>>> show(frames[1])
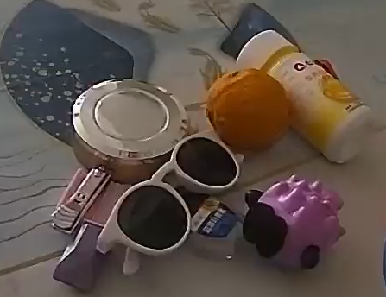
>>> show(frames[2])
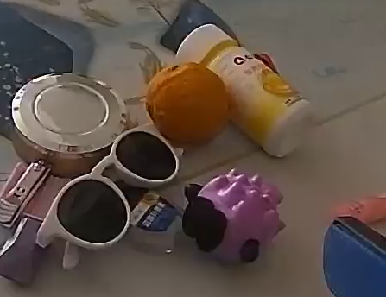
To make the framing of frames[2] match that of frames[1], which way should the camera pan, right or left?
left

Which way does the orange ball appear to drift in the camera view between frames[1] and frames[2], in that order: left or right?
left

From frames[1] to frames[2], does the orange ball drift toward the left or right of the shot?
left

